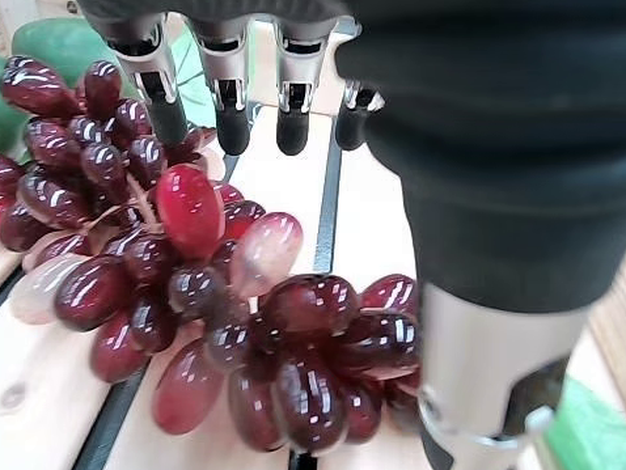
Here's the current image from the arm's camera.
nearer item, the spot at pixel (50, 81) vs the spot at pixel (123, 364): The spot at pixel (123, 364)
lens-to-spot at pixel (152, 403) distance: 135 mm
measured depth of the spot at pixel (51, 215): 167 mm
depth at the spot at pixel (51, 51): 280 mm
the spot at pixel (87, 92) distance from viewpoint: 197 mm
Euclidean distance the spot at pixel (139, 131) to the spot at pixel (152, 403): 124 mm
